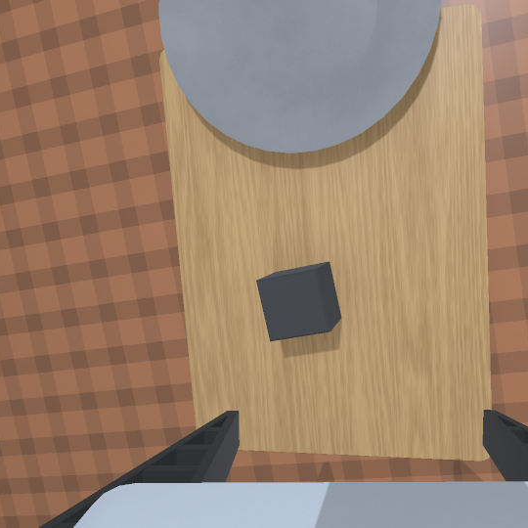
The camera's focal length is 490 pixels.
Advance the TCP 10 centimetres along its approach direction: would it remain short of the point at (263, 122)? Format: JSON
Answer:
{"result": true}
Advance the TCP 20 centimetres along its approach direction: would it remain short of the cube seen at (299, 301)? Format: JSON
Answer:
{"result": false}
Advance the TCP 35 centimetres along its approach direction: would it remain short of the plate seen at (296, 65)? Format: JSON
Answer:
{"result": false}
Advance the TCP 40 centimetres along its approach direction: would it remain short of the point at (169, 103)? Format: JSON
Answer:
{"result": false}
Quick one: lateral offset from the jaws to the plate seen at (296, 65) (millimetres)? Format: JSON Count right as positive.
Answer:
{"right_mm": -31}
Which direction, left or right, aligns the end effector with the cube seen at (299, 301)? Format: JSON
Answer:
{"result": "left"}
